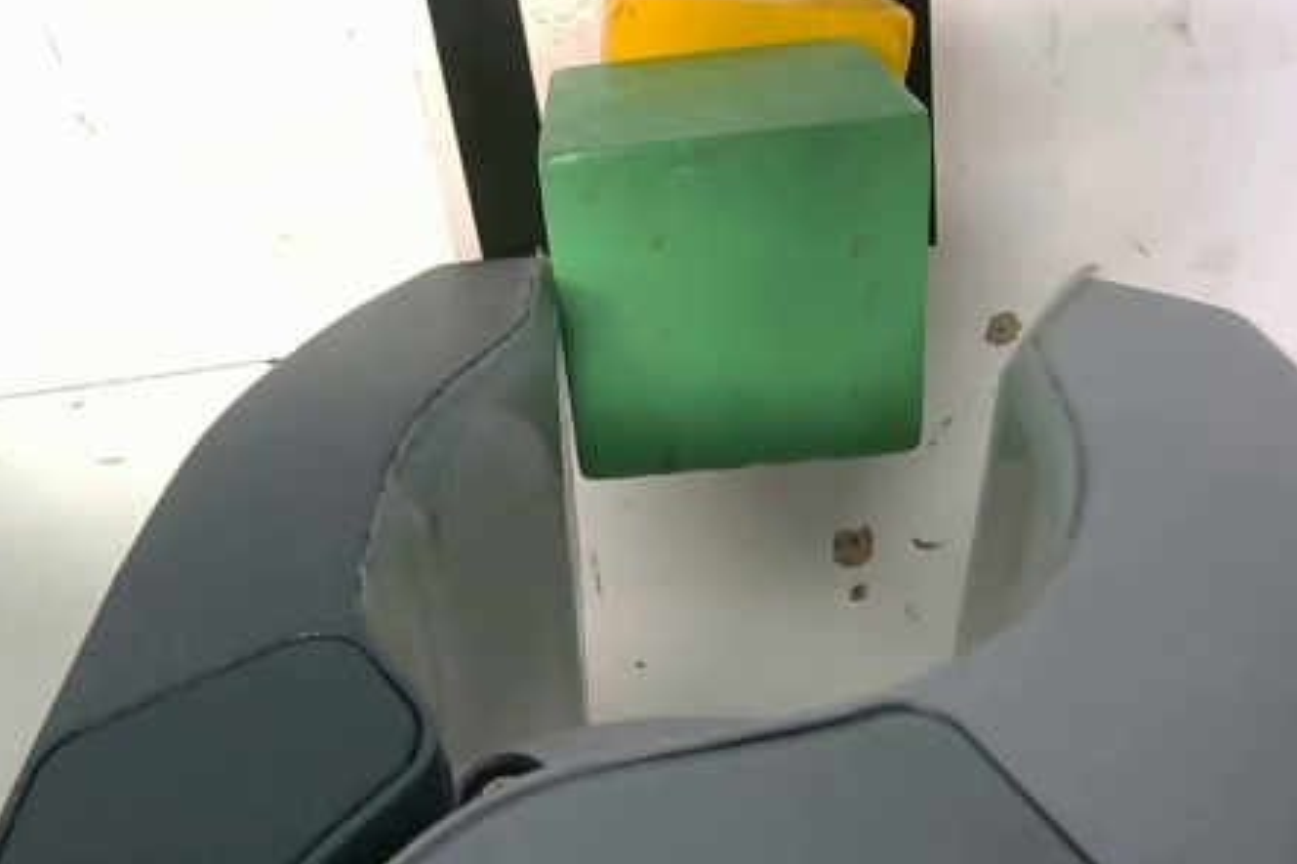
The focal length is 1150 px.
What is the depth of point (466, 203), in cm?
24.6
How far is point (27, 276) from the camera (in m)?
0.26
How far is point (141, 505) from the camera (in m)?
0.29
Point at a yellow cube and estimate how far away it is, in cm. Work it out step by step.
Position in the image: (666, 7)
Endpoints: (606, 6), (913, 25)
Apparent span = sqrt((913 - 606)^2 + (25 - 6)^2) = 308 px
True span: about 4.2 cm
Distance = focal length * true span / apparent span = 1150 * 4.2 / 308 = 15.7 cm
